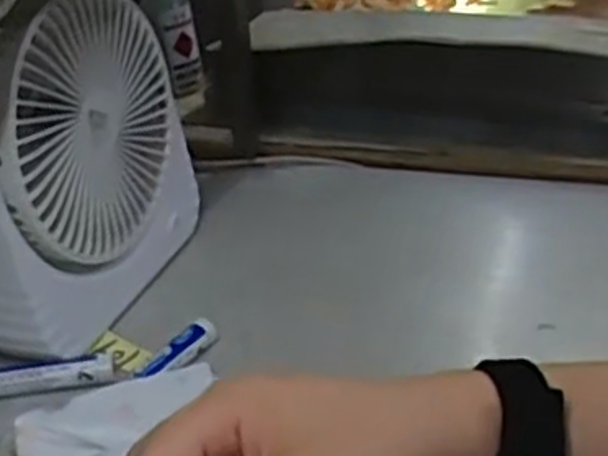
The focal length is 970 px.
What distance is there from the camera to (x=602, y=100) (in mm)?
778

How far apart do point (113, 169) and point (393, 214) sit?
219mm

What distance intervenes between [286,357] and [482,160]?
267 mm

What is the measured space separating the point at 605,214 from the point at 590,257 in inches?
2.11

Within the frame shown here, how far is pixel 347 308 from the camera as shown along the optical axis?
0.632 meters

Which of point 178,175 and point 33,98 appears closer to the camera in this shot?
point 33,98

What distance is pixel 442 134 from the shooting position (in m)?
0.830

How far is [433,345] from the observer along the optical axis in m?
0.613

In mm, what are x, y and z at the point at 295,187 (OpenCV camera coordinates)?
(-7, -33, 784)

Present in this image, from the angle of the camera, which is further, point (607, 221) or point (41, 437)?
point (607, 221)

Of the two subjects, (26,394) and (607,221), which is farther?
(607,221)

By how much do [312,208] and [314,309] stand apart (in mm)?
131

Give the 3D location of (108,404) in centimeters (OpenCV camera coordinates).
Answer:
(-10.3, 9.3, 51.4)

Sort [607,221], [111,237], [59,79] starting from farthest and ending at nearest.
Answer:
[607,221], [111,237], [59,79]

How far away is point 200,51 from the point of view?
99.5cm

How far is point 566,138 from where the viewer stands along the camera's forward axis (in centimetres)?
78.8

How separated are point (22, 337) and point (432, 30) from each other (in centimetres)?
47.0

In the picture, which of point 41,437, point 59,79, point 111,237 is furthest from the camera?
point 111,237

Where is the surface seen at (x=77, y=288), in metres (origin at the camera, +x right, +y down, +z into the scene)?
(-0.139, 0.037, 0.594)

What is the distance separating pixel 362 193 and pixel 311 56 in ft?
0.550

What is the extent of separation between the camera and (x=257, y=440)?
14.48 inches

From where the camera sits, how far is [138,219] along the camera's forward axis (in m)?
0.639

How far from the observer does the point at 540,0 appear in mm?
1383
